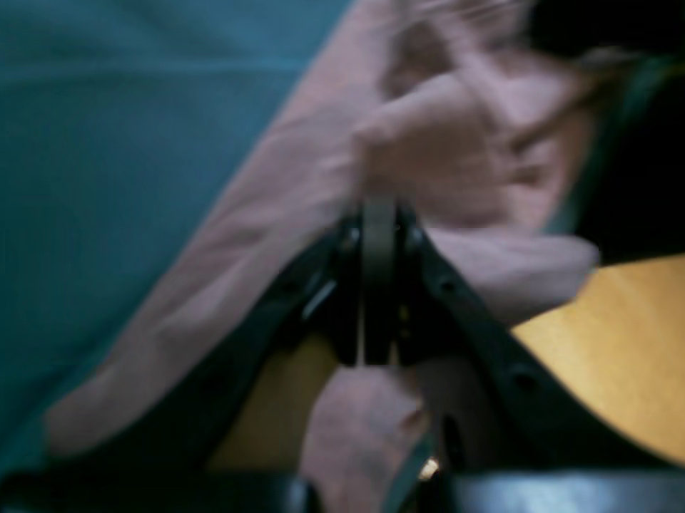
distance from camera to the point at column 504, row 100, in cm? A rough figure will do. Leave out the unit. 20
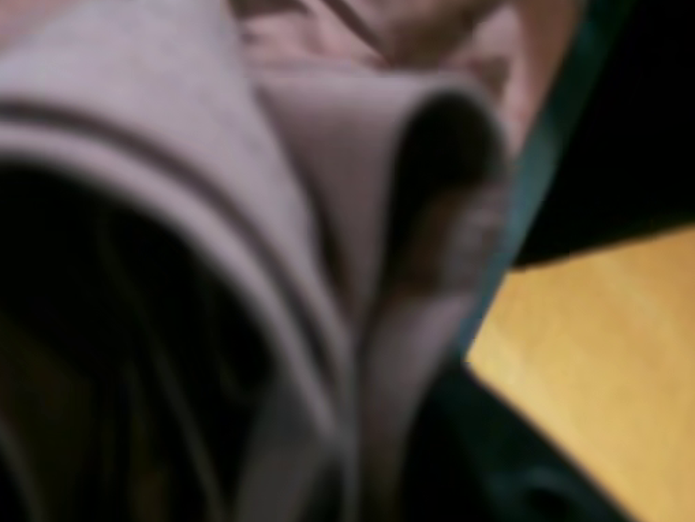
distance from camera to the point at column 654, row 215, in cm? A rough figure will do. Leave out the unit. 90
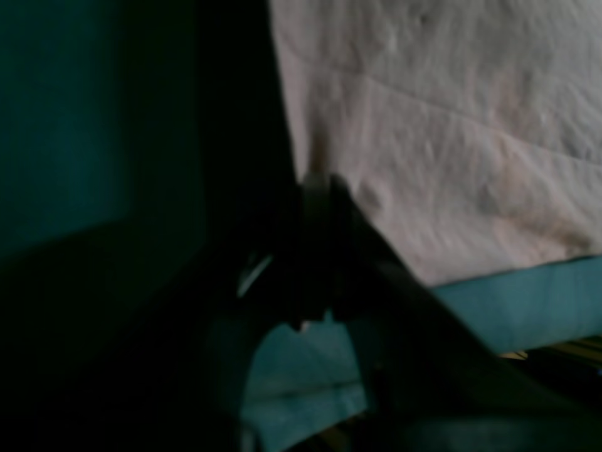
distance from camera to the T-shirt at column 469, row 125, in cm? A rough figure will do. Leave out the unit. 16
